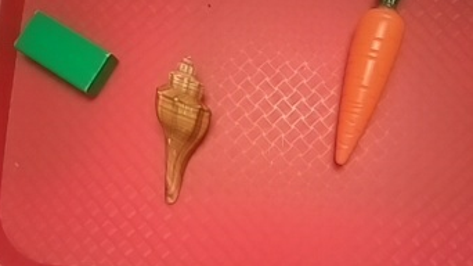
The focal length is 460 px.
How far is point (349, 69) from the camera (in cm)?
28.3
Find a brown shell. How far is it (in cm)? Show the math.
Position in the image: (181, 123)
Edge pixels: (163, 132), (207, 127)
Apparent span = √((207 - 163)² + (132 - 127)²) = 44 px
Physical span ≈ 2.7 cm
Depth = focal length × physical span / apparent span = 460 × 2.7 / 44 = 28.2 cm
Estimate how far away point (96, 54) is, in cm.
28.5
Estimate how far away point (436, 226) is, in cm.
28.2
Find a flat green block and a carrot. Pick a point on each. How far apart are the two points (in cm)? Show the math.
Flat green block: pixel (64, 53), depth ≈ 28.6 cm
Carrot: pixel (368, 68), depth ≈ 27.6 cm
Gap in the image plane ≈ 19.0 cm
Depth gap = 28.6 - 27.6 = 1.0 cm
Straight-line distance = √(gap in the image plane² + depth gap²) = √(19.0² + 1.0²) = 19.0 cm
